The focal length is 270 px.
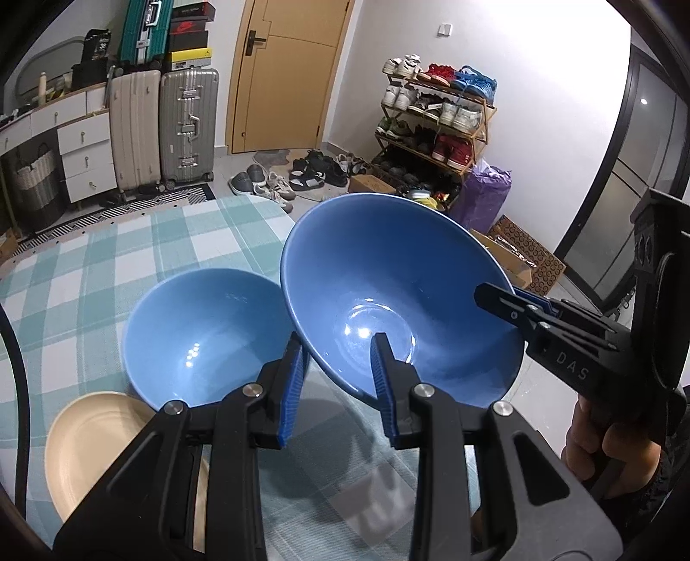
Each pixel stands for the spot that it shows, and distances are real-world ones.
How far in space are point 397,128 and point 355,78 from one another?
1222mm

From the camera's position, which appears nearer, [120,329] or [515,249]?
[120,329]

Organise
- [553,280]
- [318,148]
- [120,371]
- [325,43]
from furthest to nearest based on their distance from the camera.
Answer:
[318,148] → [325,43] → [553,280] → [120,371]

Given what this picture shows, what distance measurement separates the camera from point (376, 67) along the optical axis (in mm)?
2102

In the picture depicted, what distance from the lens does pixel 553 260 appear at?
137.4 centimetres

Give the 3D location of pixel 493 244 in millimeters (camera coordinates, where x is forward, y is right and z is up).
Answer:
(1298, 873, 147)

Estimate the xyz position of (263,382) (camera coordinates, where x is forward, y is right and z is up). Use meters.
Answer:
(0.084, -0.026, -0.039)

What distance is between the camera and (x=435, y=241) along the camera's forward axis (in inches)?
8.68

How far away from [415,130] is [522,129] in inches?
32.80

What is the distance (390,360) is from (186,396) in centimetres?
27.5

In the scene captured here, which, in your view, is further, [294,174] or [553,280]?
[294,174]

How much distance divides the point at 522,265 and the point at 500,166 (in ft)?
2.575

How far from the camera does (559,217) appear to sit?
4.350 ft

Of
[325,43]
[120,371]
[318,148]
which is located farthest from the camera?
[318,148]

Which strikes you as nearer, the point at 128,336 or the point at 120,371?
the point at 128,336

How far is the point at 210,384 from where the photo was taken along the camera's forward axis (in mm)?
285

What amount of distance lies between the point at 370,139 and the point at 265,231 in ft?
7.638

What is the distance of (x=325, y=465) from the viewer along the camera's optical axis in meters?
0.256

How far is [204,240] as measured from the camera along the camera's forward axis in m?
0.501

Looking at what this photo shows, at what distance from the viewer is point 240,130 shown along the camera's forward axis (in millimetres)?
2244

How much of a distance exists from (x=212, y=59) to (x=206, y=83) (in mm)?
767

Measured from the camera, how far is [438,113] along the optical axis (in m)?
1.445

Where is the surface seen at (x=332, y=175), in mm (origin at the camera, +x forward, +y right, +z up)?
(2079, -47, 786)
